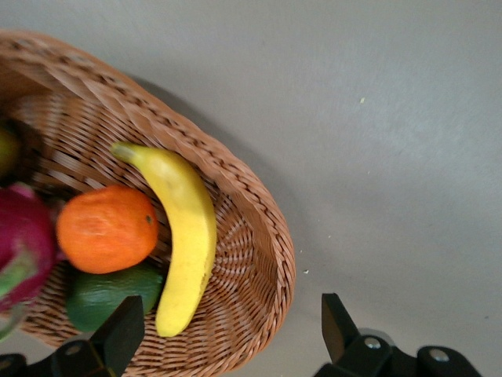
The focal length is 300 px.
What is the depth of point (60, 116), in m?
0.260
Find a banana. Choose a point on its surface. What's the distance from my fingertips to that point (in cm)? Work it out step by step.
Where the fingertips would meet: at (232, 300), depth: about 16.4 cm
Banana: at (184, 236), depth: about 24.9 cm
Ahead = object depth - fingertip depth = 24.9 - 16.4 = 8.5 cm
Right of the fingertips: about -4.5 cm
Down from the fingertips: about -2.2 cm
Distance = sqrt(ahead^2 + right^2 + down^2) = sqrt(8.5^2 + (-4.5)^2 + (-2.2)^2) = 9.9 cm
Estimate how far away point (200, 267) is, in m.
0.258
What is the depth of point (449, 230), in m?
0.306
